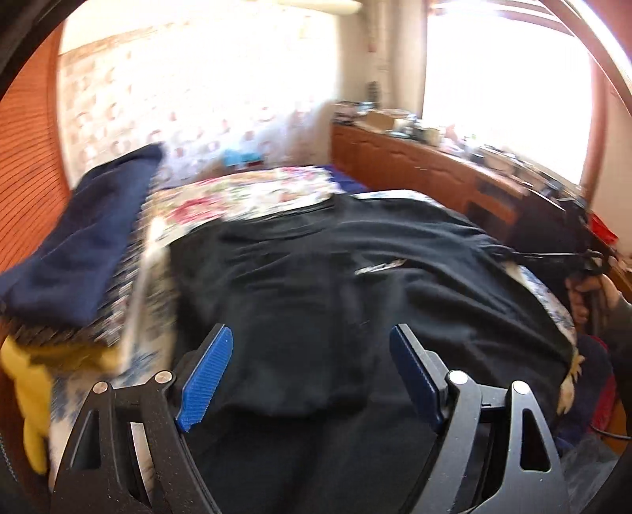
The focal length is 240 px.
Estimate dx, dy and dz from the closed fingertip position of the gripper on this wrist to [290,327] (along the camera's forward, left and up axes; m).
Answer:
(0.073, 0.017, -0.018)

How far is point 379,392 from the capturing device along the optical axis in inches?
6.22

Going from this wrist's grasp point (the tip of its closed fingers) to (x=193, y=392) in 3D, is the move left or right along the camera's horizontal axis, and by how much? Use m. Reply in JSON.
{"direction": "left", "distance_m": 0.040}

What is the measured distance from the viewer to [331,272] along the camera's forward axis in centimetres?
26.0

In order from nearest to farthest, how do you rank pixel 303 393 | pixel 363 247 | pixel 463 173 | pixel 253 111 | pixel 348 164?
pixel 303 393 → pixel 363 247 → pixel 463 173 → pixel 253 111 → pixel 348 164

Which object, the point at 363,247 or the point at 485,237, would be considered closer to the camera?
the point at 363,247

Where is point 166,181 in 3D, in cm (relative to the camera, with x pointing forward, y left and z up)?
(161.3, 113.8, 66.8)

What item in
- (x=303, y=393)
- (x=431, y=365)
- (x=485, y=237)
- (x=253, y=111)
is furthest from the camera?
(x=253, y=111)

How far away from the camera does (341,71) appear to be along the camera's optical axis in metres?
1.669

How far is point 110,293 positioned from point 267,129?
197.8 centimetres

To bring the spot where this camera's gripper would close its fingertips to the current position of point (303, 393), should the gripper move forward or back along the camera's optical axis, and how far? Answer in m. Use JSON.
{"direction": "forward", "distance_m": 0.023}

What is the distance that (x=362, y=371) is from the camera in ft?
0.536

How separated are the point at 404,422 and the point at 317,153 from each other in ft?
7.369

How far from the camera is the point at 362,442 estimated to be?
0.127 meters

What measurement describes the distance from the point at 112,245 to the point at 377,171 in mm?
1793

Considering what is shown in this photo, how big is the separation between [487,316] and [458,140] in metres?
1.565

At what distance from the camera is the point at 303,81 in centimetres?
160.7

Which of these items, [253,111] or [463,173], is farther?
[253,111]

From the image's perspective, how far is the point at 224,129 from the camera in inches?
63.53

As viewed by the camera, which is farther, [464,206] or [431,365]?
[464,206]

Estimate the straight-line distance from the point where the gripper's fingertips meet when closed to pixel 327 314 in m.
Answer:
0.087

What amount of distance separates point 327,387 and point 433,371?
0.334 feet

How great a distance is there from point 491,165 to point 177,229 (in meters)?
1.661

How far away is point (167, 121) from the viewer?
1350mm

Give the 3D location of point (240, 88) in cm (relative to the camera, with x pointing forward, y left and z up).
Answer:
(145.8, 53.6, 136.4)

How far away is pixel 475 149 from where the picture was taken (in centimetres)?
119.2

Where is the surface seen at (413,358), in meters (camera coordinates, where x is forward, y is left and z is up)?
(0.083, -0.040, -0.035)
